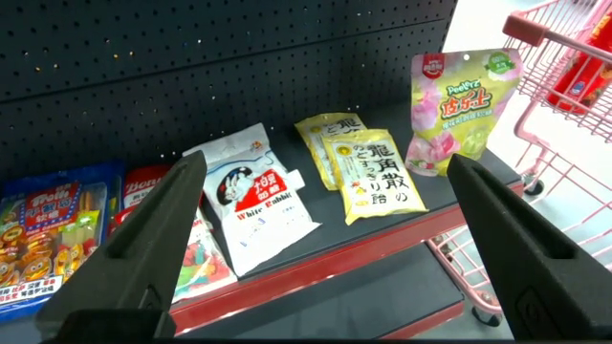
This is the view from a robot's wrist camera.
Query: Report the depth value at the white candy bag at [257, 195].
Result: It's roughly 47.1 centimeters from the lens.
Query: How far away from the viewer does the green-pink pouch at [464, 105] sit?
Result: It's about 48.0 centimeters away.
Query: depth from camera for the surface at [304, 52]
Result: Roughly 55.1 centimeters.
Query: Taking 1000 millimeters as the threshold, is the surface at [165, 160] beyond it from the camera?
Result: nope
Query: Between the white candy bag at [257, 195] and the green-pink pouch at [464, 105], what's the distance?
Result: Roughly 34.7 centimeters in a straight line.
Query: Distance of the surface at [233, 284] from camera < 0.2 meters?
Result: nope
